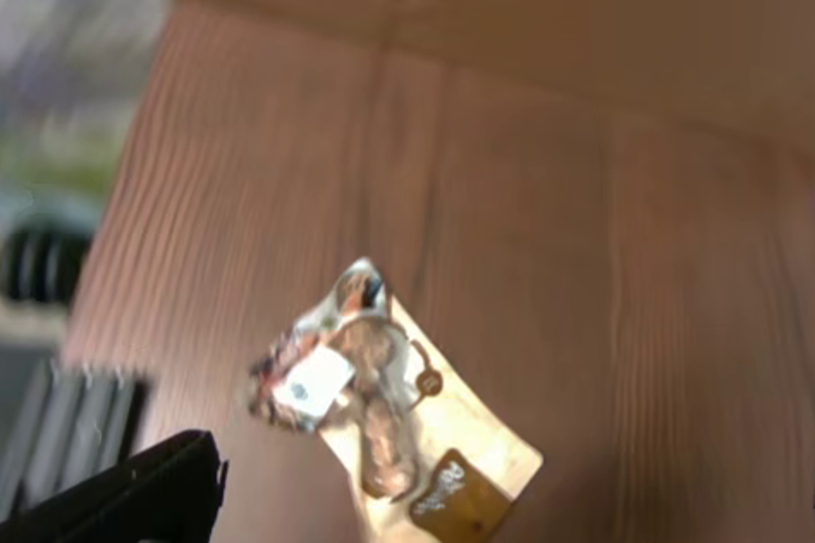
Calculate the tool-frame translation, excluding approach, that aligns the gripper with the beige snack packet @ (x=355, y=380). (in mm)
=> Go 95 mm to the left and 185 mm down.
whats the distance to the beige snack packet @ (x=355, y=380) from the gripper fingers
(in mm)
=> Estimated at 336 mm.
